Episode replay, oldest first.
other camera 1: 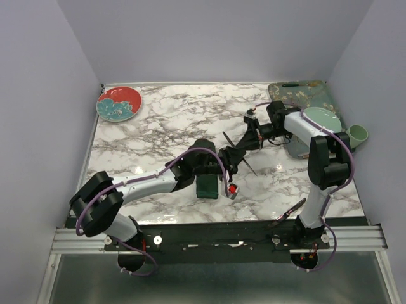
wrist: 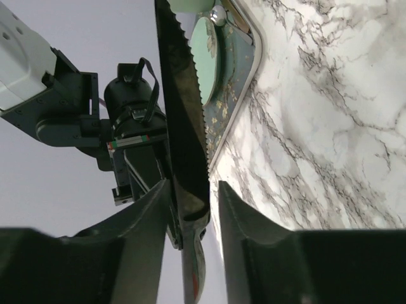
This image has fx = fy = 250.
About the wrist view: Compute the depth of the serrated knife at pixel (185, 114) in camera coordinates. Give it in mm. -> 108mm
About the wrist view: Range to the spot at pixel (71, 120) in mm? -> 239mm
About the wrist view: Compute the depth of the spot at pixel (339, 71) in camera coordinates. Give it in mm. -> 263mm
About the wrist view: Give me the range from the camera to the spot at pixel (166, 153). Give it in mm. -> 190mm
